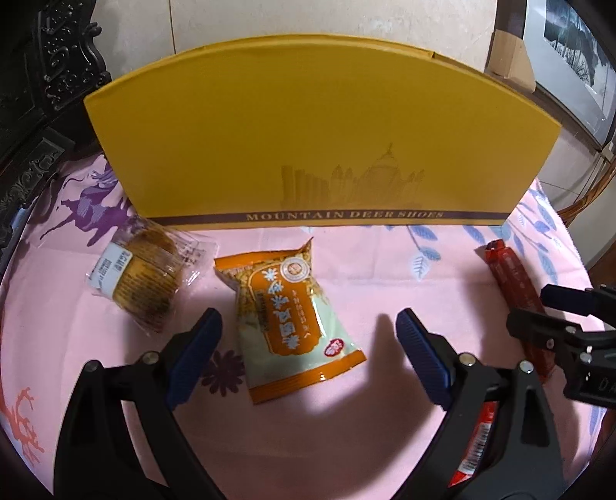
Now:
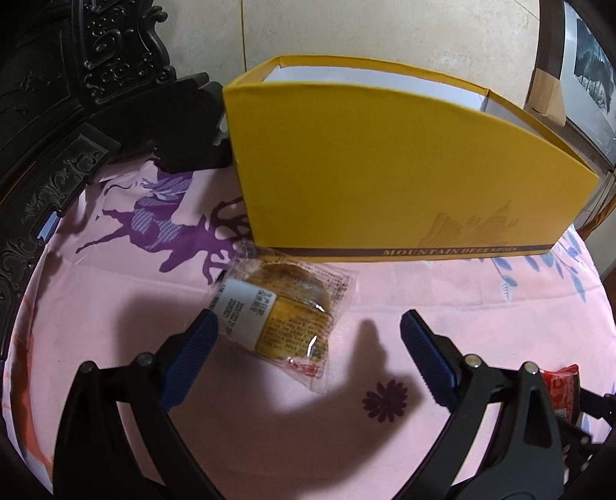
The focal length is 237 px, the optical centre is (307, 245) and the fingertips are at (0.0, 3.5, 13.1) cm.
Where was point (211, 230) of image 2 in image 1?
[124, 209]
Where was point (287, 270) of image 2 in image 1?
[145, 235]
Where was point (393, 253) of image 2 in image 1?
[257, 217]
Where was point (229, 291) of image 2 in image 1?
[106, 252]
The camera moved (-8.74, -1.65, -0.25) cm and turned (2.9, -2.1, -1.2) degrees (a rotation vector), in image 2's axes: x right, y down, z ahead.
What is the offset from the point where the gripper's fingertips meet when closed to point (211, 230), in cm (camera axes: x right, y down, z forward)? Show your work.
Same point in image 1: (124, 209)
Lens distortion: too large to triangulate
Depth ≈ 18.5 cm
Right of the camera ≈ -8.0 cm
Down from the camera ≈ -1.2 cm
From the fingertips = (right, down, depth) - fingertips = (-8.0, -1.2, 18.5) - (0.0, 3.5, 13.1) = (-8.0, -4.7, 5.4) cm
Between the fingers? no
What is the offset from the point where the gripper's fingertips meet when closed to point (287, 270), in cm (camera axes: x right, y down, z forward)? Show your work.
Same point in image 1: (145, 235)
Lens distortion: too large to triangulate
Depth ≈ 13.6 cm
Right of the camera = (x - centre x) · depth / focal length = (287 - 307) · 13.6 / 237 = -1.1 cm
Down from the camera = (y - centre y) · depth / focal length = (270 - 245) · 13.6 / 237 = 1.4 cm
From the fingertips = (right, down, depth) - fingertips = (-1.1, 1.4, 13.6) - (0.0, 3.5, 13.1) = (-1.1, -2.1, 0.5) cm
Between the fingers? maybe
